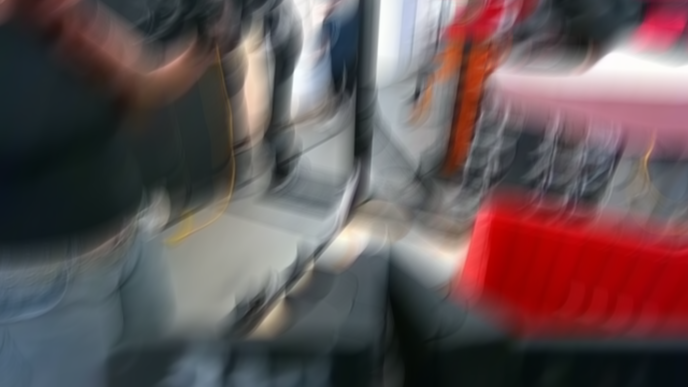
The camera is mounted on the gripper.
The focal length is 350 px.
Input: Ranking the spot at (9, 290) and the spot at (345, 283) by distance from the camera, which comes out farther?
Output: The spot at (9, 290), it's more distant.
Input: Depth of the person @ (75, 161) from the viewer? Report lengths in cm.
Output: 60.3 cm from the camera.
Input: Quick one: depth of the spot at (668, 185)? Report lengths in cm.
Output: The depth is 206.4 cm.
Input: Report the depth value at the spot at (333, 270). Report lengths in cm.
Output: It's 67.3 cm away.
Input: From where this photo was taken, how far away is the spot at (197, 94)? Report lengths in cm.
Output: Looks like 232.7 cm.
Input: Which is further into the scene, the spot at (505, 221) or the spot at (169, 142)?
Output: That's the spot at (169, 142).
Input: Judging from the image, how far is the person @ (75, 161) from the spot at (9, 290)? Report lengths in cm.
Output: Straight line: 24.1 cm.
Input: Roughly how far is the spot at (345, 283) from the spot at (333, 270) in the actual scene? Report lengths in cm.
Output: Roughly 61.2 cm in a straight line.
